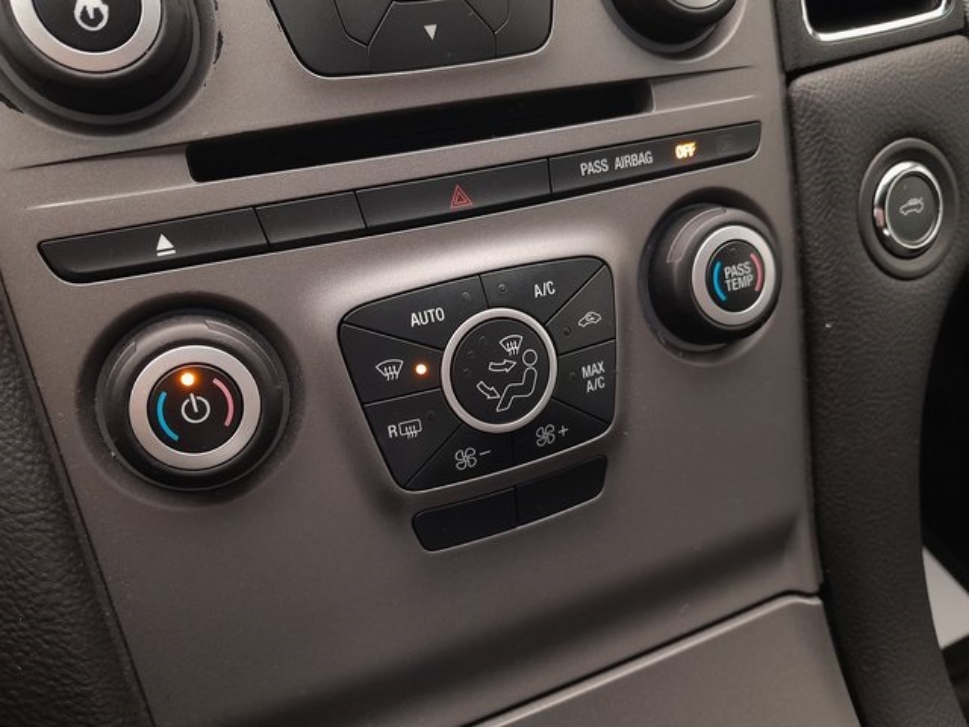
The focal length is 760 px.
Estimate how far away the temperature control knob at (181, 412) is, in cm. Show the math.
Edges: (95, 401), (289, 401)
Real size ≈ 4.9 cm
Apparent size = 289 - 95 = 194 px
Distance from the camera = focal length · real size / apparent size = 760 · 4.9 / 194 = 19.2 cm
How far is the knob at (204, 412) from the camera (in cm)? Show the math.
Edges: (95, 401), (289, 401)
Real size ≈ 4.9 cm
Apparent size = 289 - 95 = 194 px
Distance from the camera = focal length · real size / apparent size = 760 · 4.9 / 194 = 19.2 cm
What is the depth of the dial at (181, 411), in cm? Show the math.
Edges: (95, 398), (290, 398)
Real size ≈ 4.9 cm
Apparent size = 290 - 95 = 195 px
Distance from the camera = focal length · real size / apparent size = 760 · 4.9 / 195 = 19.1 cm
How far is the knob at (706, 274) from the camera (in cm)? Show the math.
Edges: (714, 204), (714, 344)
Real size ≈ 4.4 cm
Apparent size = 344 - 204 = 140 px
Distance from the camera = focal length · real size / apparent size = 760 · 4.4 / 140 = 23.9 cm
